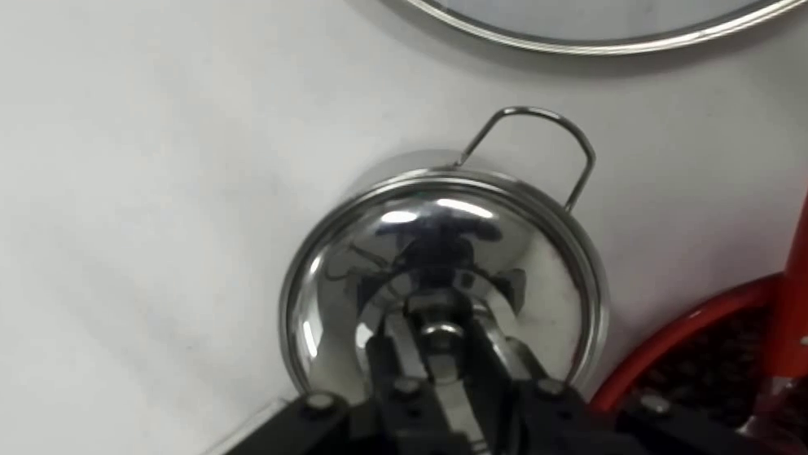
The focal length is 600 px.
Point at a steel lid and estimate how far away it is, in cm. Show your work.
Location: (454, 225)
Edges: (292, 264), (591, 244)
Size in the image = √((591 − 292)² + (264 − 244)²) = 300 px
Real size ≈ 9.3 cm
Depth = focal length × real size / size in the image = 600 × 9.3 / 300 = 18.6 cm
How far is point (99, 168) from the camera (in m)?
0.249
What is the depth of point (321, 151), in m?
0.233
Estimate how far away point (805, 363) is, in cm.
17.8
